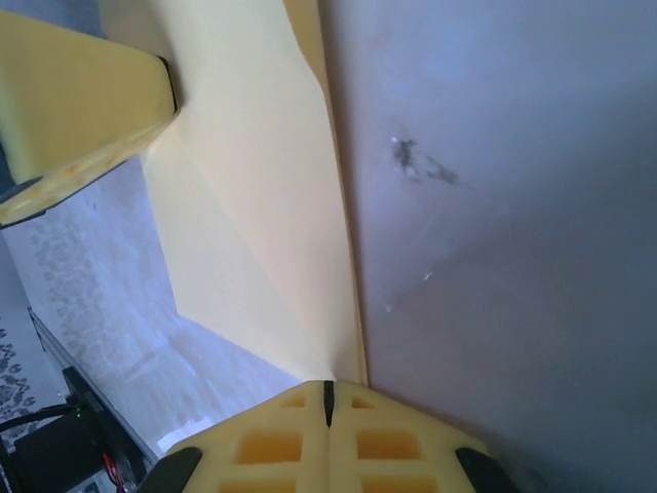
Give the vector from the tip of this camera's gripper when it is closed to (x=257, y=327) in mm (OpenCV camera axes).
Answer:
(-21, -14, 21)

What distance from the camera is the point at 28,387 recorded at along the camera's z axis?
602 millimetres

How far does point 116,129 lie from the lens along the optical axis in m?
0.093

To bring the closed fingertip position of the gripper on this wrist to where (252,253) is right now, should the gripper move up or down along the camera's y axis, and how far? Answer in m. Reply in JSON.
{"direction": "up", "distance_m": 0.035}

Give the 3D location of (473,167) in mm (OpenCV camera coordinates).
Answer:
(20, -12, 57)

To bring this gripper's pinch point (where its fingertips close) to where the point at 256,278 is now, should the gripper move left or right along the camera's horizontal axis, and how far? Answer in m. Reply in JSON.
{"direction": "left", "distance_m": 0.020}

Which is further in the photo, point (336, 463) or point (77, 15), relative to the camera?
point (77, 15)

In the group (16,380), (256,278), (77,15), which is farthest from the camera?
(16,380)

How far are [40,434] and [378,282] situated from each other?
41.0 cm

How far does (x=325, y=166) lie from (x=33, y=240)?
38.5 centimetres

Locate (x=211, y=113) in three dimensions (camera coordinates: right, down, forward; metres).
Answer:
(-0.028, -0.033, 0.095)

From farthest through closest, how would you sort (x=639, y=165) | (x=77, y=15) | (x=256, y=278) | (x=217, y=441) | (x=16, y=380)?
1. (x=16, y=380)
2. (x=77, y=15)
3. (x=256, y=278)
4. (x=217, y=441)
5. (x=639, y=165)

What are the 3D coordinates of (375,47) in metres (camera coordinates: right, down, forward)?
(0.007, -0.031, 0.062)

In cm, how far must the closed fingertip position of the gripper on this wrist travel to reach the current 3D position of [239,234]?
4.7

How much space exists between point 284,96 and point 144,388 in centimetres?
22.0

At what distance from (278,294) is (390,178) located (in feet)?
0.152

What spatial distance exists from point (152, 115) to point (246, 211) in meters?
0.033

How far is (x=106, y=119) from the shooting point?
0.300 ft

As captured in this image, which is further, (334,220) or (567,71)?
(334,220)

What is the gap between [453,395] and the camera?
0.073 meters

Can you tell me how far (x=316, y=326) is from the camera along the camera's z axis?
9.3cm

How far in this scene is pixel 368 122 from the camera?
0.067 m

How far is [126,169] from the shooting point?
149 mm

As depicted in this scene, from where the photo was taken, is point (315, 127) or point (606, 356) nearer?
point (606, 356)

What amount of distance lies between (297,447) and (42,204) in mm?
99

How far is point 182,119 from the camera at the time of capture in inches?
4.20

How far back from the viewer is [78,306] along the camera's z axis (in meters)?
0.302
